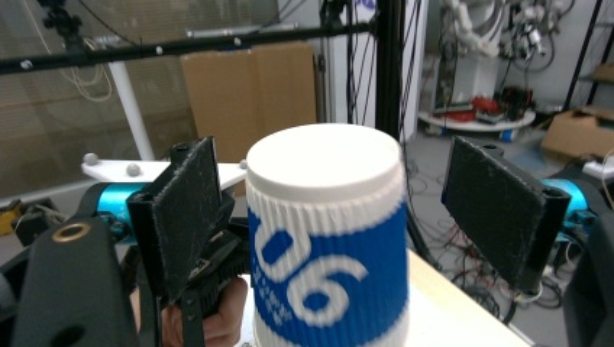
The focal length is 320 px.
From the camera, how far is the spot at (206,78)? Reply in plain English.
Along the camera's viewing axis, the spot at (206,78) is 166.1 cm out.
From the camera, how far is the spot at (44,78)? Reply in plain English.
Along the camera's viewing axis, the spot at (44,78) is 192.1 cm out.
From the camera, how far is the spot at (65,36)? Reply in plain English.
Along the camera's viewing axis, the spot at (65,36) is 85.2 cm out.
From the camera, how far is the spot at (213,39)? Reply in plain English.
Along the camera's viewing axis, the spot at (213,39) is 101.3 cm out.
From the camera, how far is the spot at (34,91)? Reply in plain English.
Along the camera's viewing axis, the spot at (34,91) is 192.4 cm out.
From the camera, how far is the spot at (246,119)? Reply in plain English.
Along the camera's viewing axis, the spot at (246,119) is 181.1 cm out.
